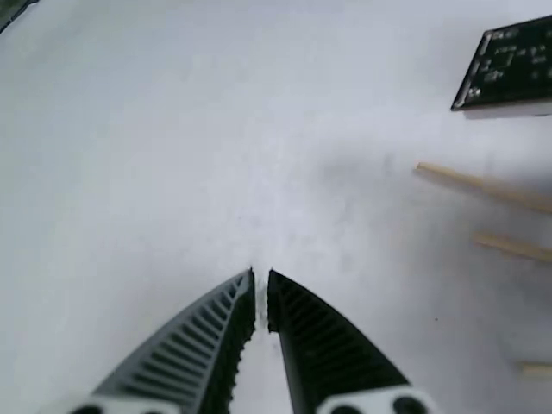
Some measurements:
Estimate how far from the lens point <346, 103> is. It's roughly 242 millimetres from the lens.
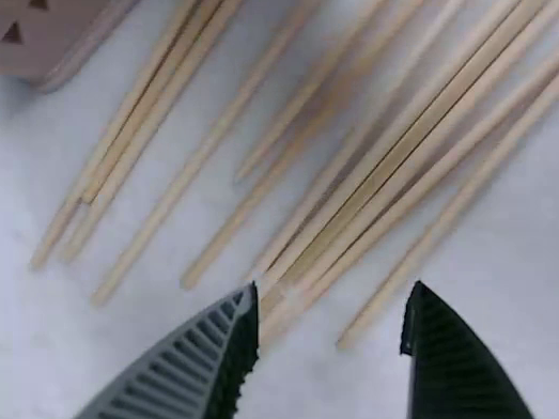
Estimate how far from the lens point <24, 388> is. It's roughly 220 millimetres from the lens.
